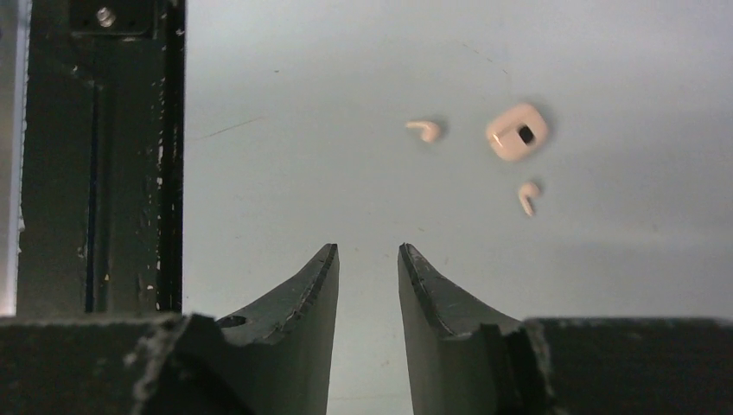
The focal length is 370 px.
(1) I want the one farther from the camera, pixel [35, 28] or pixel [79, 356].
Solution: pixel [35, 28]
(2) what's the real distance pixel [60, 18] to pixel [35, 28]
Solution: 0.02 m
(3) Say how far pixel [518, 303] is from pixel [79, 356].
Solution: 0.37 m
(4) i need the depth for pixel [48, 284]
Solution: 0.32 m
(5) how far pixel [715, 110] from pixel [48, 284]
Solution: 0.66 m
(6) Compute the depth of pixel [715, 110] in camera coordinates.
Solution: 0.38 m
